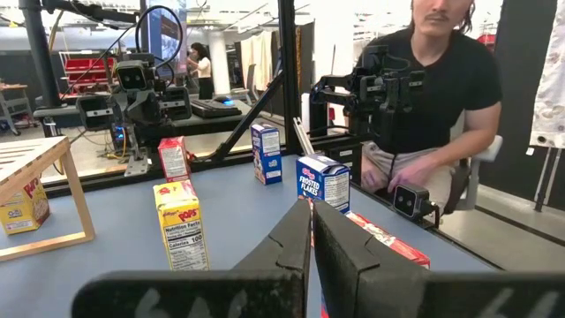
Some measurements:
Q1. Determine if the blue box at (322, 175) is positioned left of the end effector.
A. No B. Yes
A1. A

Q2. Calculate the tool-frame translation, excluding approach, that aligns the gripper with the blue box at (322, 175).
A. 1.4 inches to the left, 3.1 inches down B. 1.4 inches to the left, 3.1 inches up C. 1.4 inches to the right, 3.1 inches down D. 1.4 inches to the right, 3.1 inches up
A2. C

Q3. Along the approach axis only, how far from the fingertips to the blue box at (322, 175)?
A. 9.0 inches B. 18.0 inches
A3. A

